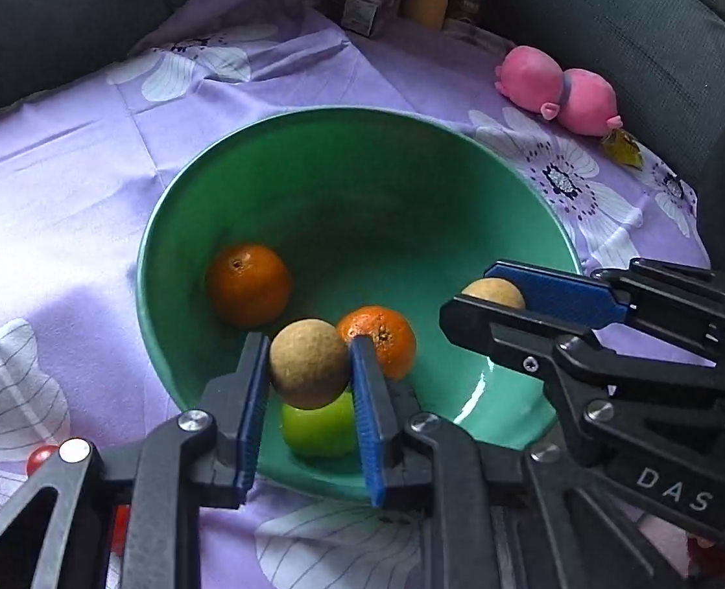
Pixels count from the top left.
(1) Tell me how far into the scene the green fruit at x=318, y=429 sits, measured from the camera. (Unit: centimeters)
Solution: 16.8 cm.
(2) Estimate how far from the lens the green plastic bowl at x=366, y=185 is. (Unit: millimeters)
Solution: 252 mm.
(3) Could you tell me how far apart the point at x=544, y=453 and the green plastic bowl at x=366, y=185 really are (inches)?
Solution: 8.3 in.
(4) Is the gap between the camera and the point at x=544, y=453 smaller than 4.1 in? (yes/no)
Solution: Yes.
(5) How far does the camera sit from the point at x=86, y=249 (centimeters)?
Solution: 21.6 cm.
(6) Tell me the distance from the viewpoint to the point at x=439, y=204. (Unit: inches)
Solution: 9.8 in.
